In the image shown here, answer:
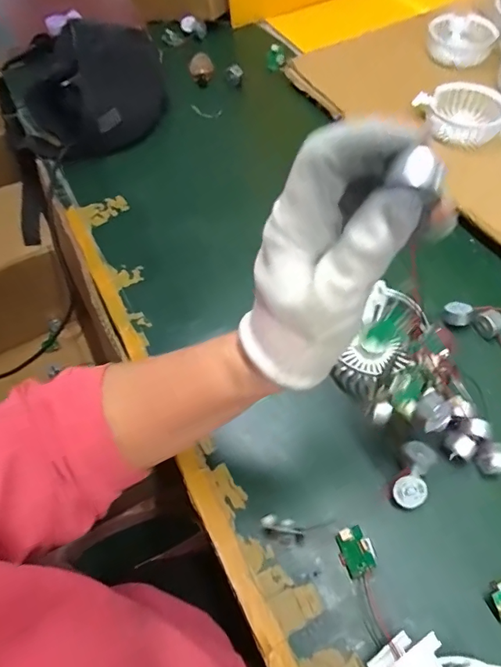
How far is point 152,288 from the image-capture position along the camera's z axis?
1.561 feet

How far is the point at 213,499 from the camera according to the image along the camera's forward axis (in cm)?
33.7

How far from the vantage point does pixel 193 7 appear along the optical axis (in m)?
0.748

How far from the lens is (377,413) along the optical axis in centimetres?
31.2

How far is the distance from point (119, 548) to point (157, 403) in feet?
1.852

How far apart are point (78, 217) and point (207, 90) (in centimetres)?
29.6

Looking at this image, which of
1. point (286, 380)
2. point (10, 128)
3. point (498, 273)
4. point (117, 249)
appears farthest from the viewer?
point (10, 128)

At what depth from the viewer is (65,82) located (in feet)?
1.987

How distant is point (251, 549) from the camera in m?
0.313

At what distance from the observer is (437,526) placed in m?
0.356

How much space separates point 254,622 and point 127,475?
12.9cm

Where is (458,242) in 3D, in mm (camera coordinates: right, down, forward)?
(208, -89, 439)

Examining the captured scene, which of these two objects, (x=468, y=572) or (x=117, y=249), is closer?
(x=468, y=572)

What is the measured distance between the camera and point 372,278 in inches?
7.34

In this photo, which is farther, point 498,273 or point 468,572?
point 498,273

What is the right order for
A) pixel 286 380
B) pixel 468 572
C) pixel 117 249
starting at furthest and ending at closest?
pixel 117 249 → pixel 468 572 → pixel 286 380

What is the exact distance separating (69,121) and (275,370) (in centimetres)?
54.4

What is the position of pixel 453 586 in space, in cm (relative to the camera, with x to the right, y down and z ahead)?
(15.9, 19.9, 33.4)

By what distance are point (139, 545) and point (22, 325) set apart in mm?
401

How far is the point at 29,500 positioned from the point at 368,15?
974 mm

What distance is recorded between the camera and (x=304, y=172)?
188mm

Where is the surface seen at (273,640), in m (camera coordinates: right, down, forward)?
(0.015, 0.198, 0.281)

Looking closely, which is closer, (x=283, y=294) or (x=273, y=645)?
(x=283, y=294)
